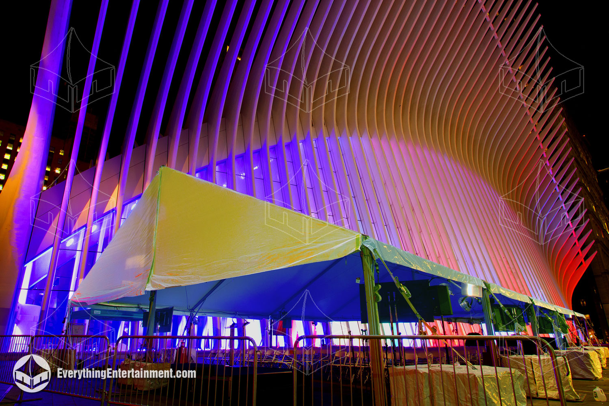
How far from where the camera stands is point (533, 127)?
90.8 feet

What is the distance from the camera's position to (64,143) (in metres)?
74.5

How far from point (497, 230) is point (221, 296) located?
23.0 m

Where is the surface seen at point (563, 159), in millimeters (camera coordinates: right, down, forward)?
(21455, -3579, 30344)

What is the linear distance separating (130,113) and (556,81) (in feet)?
161

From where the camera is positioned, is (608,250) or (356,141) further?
(608,250)

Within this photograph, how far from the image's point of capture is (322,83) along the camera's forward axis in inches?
719

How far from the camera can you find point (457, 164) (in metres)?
25.9

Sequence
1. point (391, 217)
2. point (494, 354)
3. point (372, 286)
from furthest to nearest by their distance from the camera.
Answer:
point (391, 217) > point (372, 286) > point (494, 354)

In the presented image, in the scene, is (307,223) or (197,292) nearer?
(307,223)

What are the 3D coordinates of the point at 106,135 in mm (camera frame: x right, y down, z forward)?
(-6534, -2214, 12078)

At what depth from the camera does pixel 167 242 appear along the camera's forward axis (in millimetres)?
5223

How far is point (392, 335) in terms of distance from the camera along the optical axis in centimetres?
409

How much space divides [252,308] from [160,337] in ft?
16.6

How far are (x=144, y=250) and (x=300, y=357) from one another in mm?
7334

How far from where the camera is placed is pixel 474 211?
2430 cm

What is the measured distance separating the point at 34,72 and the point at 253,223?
9.60 metres

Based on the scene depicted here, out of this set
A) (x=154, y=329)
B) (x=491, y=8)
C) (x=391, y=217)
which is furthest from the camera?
(x=491, y=8)

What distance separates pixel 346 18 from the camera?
52.8 ft

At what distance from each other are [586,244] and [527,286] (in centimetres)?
3343

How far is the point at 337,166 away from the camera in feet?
60.8

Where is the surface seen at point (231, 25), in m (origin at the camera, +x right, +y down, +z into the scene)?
(-3.73, -9.10, 18.78)

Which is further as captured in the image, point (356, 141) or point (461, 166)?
point (461, 166)
